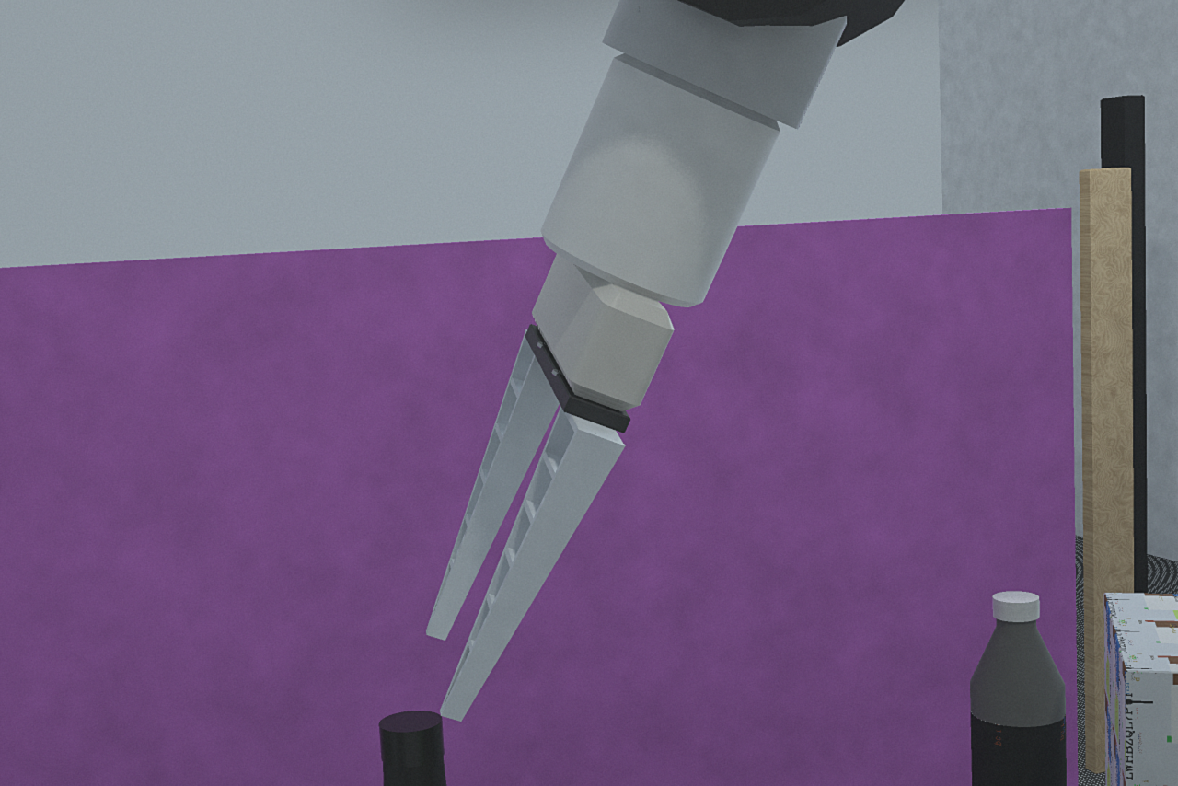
camera distance: the point at 766,100 less than the bottle at 1017,702?
Answer: yes
Relative to the camera, is the point at 1117,709 nearer than the point at 1051,672?
Answer: yes
Between the point at 624,255 and the point at 1057,757, how much farther out is the latter? Use inches.
Answer: 19.1 in
Report the depth value at the point at 531,617. Use inches.
Answer: 47.5 in
